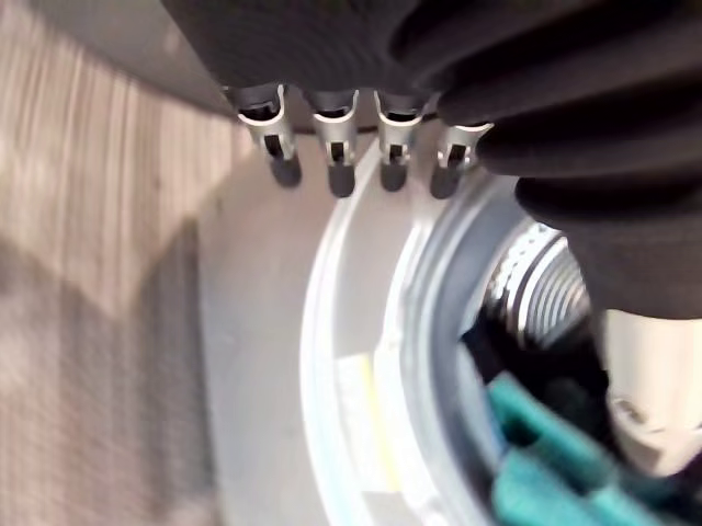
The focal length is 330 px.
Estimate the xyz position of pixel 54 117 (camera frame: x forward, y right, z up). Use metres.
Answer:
(0.331, -0.310, 0.156)

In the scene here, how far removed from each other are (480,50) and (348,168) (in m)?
0.09

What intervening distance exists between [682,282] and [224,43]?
14.1 cm

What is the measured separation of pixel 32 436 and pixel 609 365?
0.42 metres

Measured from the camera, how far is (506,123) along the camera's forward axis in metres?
0.07

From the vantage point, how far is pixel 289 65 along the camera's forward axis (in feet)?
0.24

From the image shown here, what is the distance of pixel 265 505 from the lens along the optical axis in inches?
10.20

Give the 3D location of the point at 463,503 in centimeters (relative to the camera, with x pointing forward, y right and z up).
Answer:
(18.8, 5.7, -13.1)

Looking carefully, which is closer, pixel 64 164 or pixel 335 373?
pixel 335 373

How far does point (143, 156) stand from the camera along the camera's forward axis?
0.39 metres

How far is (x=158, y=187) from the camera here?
397mm

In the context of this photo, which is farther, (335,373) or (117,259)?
(117,259)

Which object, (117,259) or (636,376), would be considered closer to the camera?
(636,376)

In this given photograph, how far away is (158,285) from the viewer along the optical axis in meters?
0.38

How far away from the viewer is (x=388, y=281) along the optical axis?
0.23 metres

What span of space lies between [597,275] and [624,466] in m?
0.14

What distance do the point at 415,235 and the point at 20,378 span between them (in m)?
0.35

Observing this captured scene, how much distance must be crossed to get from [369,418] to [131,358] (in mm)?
276

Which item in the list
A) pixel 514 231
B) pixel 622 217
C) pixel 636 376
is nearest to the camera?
pixel 622 217

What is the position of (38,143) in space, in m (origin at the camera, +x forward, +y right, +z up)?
(0.318, -0.313, 0.125)

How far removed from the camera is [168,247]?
39.3 cm

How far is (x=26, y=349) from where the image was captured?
0.28 m

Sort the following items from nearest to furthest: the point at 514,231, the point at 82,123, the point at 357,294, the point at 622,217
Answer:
the point at 622,217, the point at 514,231, the point at 357,294, the point at 82,123
